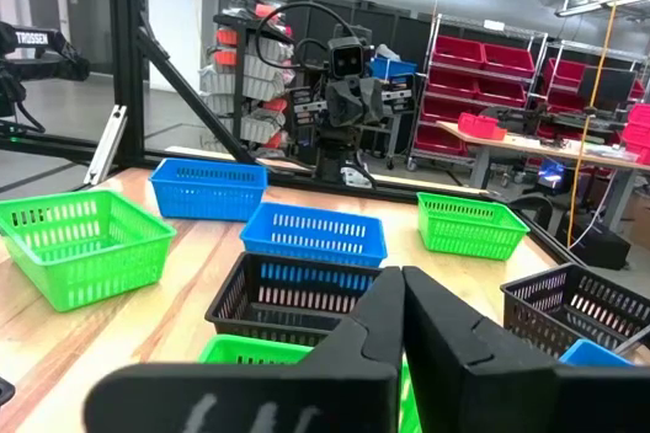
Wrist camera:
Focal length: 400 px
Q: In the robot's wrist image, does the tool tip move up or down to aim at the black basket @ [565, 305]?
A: Down in the wrist-cam view.
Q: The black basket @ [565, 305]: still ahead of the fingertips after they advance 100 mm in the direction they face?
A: Yep
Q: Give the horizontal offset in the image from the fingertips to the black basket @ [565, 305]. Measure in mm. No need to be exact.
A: Approximately 235 mm right.
